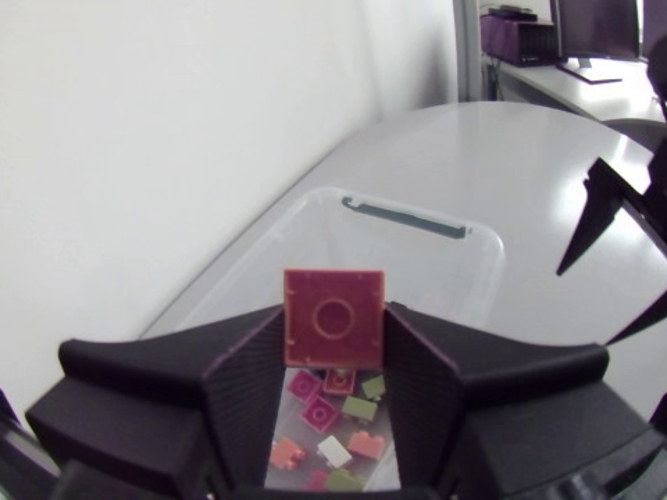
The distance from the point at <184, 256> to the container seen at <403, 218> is 385 mm.
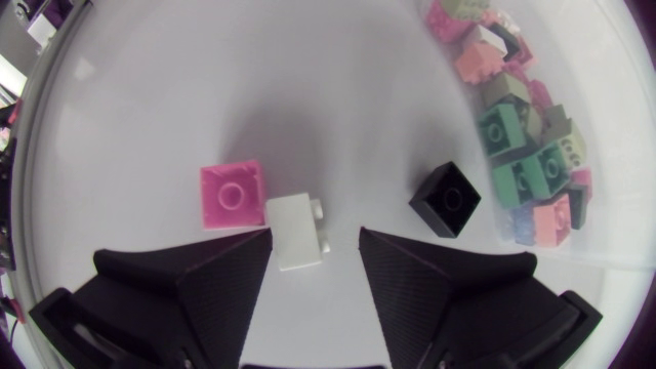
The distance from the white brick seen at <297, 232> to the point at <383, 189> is 62 mm.
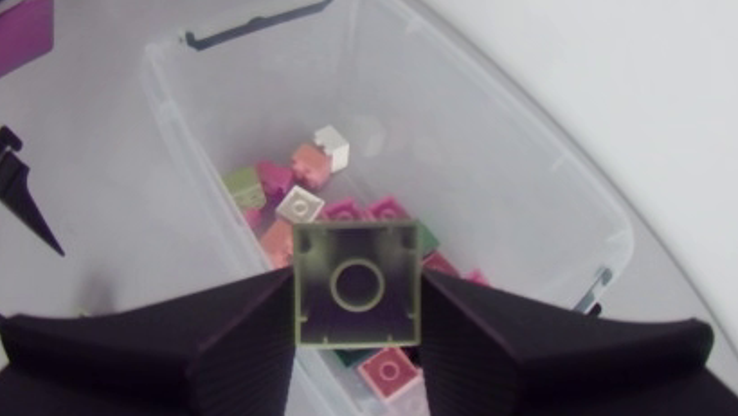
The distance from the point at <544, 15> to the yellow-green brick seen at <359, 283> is 481 mm.
